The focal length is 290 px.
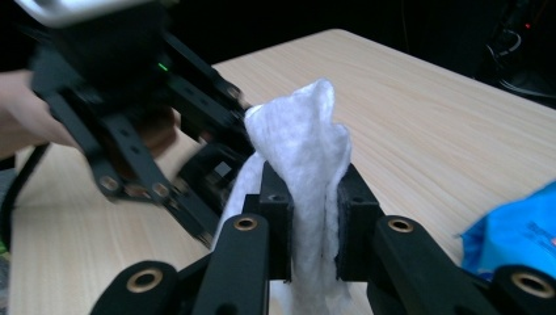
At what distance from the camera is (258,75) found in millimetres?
484

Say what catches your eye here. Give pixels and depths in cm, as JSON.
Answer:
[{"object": "crumpled white wipe", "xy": [300, 163], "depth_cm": 8.4}]

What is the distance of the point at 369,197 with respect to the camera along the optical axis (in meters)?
0.076

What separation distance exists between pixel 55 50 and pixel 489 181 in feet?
1.195

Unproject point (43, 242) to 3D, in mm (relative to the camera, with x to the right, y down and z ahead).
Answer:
(-214, 78, 259)

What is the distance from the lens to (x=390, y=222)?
69mm

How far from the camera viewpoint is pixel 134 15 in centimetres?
11.7

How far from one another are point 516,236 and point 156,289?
212 millimetres

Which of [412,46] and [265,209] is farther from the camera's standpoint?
[412,46]

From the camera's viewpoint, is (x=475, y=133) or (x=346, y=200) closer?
(x=346, y=200)

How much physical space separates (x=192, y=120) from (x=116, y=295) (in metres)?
0.129

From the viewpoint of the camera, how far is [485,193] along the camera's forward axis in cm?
27.6

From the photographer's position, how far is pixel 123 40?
0.124m

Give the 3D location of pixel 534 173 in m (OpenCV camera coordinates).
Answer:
(0.265, 0.017, 0.292)

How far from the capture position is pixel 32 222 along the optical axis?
277 mm

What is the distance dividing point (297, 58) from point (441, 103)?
257mm

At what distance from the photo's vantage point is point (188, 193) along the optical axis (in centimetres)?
14.0

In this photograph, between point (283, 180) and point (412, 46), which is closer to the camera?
point (283, 180)
